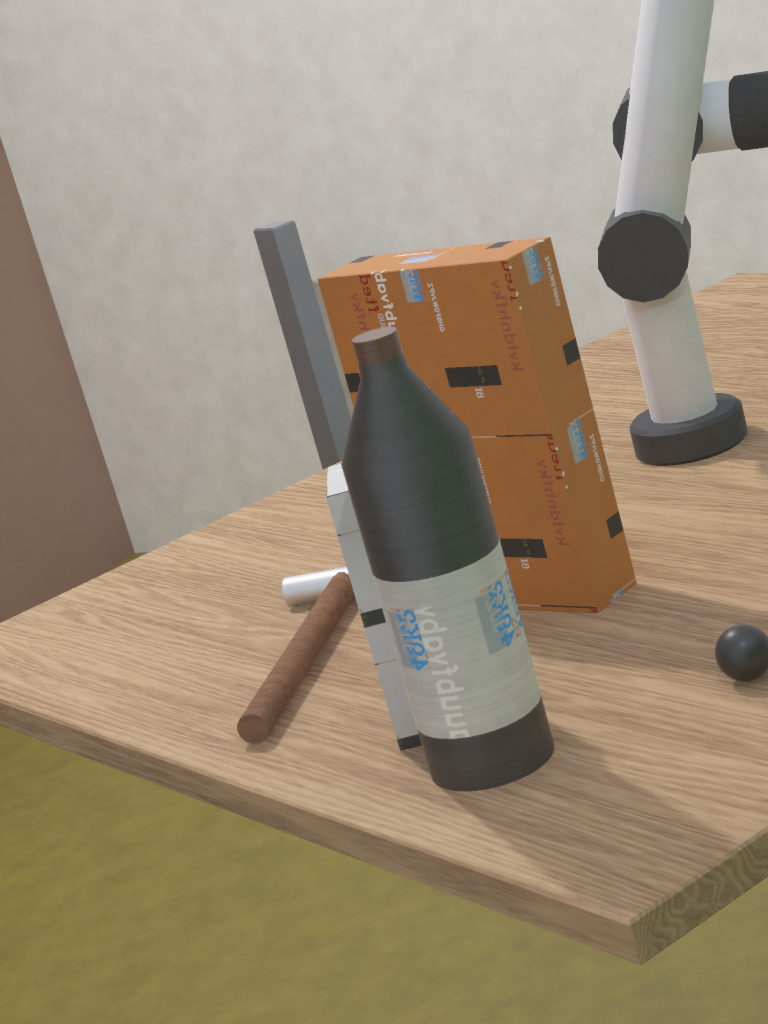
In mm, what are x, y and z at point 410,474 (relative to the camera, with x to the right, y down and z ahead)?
(17, -24, 1362)

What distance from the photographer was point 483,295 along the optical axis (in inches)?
63.81

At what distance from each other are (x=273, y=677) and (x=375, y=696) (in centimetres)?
8.4

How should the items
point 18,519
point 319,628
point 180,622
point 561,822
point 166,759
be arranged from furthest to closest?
point 18,519
point 180,622
point 319,628
point 166,759
point 561,822

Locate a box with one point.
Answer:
[508,399]

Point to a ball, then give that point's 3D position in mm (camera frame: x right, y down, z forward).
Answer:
(742,652), at (245, 96, 1458)

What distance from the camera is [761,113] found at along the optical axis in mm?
1899

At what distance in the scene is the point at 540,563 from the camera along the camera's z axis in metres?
1.694

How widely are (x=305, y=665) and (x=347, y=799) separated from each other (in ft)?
0.802

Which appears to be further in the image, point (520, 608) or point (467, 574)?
point (520, 608)

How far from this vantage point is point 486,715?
1413 mm

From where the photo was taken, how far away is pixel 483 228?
446.2cm

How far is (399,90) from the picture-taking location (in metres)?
4.436

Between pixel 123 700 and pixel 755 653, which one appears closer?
pixel 755 653

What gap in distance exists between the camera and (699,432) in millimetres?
1959

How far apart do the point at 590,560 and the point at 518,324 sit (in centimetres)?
19.8

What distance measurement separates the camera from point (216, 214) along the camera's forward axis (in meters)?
4.811

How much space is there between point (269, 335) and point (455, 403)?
10.553 ft

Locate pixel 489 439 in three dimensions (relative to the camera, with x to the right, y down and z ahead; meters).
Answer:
(0.083, -0.057, 1.676)
